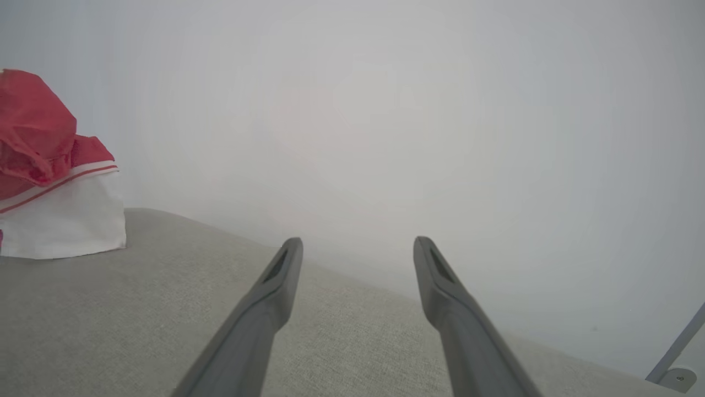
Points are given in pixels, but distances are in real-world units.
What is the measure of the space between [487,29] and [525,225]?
0.266m

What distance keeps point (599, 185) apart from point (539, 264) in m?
0.135

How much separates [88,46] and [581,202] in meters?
1.070

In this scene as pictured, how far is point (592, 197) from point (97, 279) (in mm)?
622

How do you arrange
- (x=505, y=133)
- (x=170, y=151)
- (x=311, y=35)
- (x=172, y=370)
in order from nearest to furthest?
(x=172, y=370), (x=505, y=133), (x=311, y=35), (x=170, y=151)

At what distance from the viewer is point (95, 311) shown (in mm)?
274

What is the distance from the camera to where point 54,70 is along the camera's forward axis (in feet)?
2.046

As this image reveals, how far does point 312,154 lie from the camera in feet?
1.594

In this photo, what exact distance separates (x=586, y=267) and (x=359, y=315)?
0.327 metres

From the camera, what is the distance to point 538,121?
0.341m

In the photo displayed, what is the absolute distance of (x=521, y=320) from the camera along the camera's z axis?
1.423ft

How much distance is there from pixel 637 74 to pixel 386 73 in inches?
11.52

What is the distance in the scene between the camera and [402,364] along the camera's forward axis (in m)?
0.260

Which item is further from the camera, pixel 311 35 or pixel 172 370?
pixel 311 35

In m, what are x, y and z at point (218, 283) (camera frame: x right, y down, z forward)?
(-0.162, 0.106, 0.337)

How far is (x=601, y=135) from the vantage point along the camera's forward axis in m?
0.319

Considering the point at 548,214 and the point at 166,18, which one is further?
the point at 166,18

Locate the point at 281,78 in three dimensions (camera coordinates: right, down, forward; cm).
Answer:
(-11.7, -20.3, 46.1)

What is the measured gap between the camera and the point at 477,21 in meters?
0.333

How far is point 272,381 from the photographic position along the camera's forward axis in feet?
0.742

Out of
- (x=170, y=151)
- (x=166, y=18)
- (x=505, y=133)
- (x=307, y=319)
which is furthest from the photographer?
(x=170, y=151)

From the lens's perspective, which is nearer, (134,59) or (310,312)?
(310,312)

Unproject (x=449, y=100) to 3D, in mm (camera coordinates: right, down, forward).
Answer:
(136, -135, 374)
